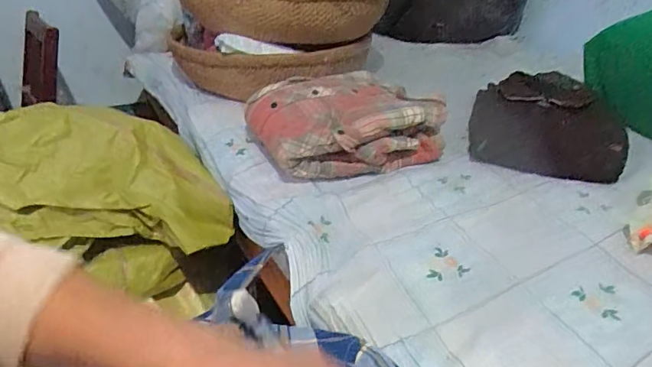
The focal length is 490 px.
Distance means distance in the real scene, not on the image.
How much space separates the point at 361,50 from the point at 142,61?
58.3 cm

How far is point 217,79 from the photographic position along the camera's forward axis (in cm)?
102.4

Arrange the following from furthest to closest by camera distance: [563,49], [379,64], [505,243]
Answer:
[563,49]
[379,64]
[505,243]

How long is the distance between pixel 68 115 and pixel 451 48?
3.192 ft

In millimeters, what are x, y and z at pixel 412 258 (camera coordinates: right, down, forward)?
(110, 96, 625)

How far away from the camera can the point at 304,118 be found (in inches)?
30.15

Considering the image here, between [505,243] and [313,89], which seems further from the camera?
[313,89]

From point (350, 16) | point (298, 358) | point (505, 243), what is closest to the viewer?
point (298, 358)

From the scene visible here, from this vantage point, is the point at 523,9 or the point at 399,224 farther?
the point at 523,9

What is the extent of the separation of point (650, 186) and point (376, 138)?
0.399m

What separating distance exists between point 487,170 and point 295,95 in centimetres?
34.1

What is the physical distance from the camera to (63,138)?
0.831 metres

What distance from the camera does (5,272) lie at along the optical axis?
0.986ft

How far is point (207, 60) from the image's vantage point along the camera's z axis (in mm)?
1000

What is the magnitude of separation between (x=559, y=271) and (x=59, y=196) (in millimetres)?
721

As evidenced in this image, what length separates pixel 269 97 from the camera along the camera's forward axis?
845 millimetres

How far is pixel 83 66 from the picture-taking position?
1.378 m

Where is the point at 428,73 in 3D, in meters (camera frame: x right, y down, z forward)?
(0.261, -0.281, 1.240)

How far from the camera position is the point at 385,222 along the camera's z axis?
680mm

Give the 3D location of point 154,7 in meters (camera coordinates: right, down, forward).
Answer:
(-0.424, -0.435, 1.205)

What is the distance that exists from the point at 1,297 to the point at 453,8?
1.432 m

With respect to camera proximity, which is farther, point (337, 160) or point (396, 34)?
point (396, 34)

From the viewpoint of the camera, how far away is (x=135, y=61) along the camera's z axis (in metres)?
1.283
